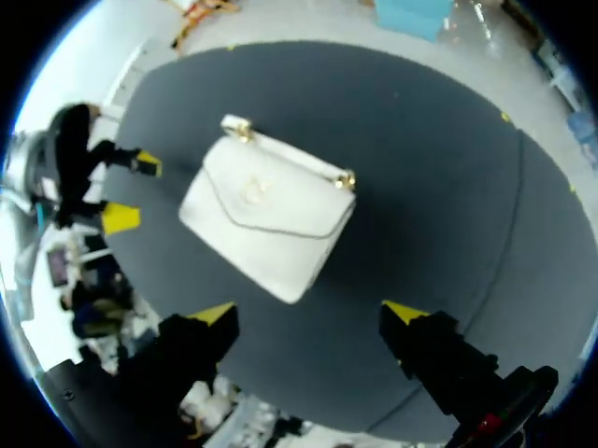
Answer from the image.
In the depth comparison of pixel [263, 291] and pixel [307, 203], the closer one is pixel [307, 203].
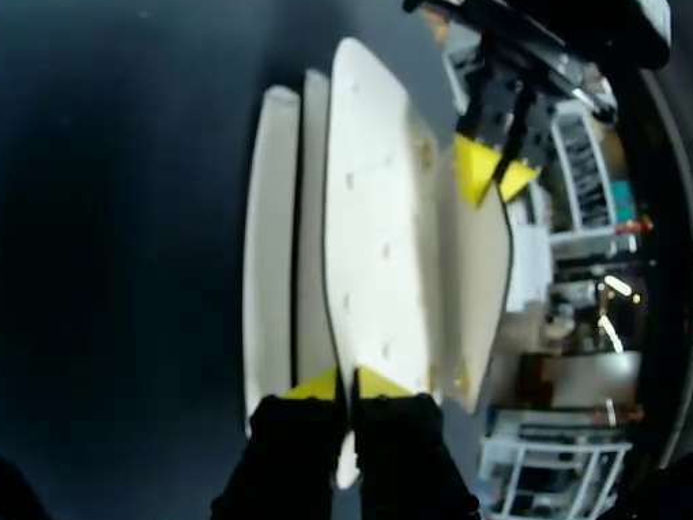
In the depth comparison of pixel [146, 336] and pixel [208, 301], the closer one is pixel [146, 336].
